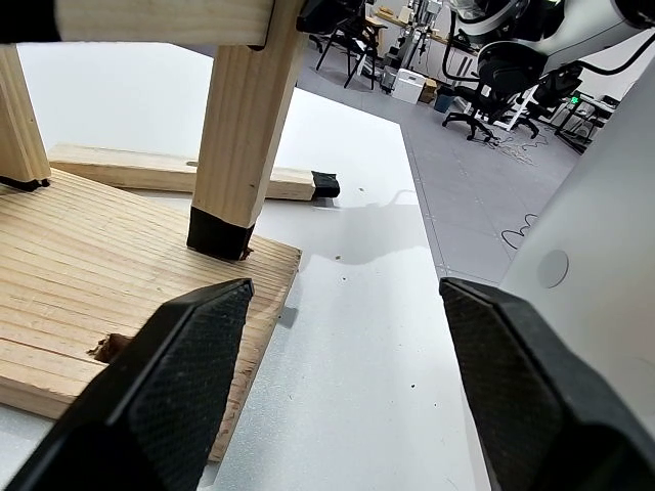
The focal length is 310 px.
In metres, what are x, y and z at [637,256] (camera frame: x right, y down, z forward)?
(0.123, -0.004, 0.126)

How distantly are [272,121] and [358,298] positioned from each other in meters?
0.151

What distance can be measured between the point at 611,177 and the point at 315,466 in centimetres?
20.5

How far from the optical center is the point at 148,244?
203 mm

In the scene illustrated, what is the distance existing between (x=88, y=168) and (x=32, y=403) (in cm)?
18.4

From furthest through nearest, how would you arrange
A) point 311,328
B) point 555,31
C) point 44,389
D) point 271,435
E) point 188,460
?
point 555,31 → point 311,328 → point 271,435 → point 44,389 → point 188,460

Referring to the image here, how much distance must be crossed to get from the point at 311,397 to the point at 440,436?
3.33 inches

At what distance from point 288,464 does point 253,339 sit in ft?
0.218

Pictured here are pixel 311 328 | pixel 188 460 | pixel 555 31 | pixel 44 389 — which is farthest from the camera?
pixel 555 31

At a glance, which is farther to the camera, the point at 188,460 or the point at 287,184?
the point at 287,184

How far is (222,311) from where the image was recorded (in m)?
0.078

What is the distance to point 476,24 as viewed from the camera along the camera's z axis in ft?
1.029

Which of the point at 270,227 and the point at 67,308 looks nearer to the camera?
the point at 67,308

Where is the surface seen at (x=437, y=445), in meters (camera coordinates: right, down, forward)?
(0.061, 0.110, 0.190)

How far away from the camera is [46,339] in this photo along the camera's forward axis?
0.141 metres

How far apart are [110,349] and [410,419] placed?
0.569 ft

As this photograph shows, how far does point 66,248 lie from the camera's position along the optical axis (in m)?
0.182

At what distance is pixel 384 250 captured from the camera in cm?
32.2

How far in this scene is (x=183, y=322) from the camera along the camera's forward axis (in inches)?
2.50

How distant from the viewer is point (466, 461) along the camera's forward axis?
18.8 centimetres

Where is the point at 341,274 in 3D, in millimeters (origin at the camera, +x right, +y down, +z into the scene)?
(4, 8, 276)

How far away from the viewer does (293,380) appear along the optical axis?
0.632 feet
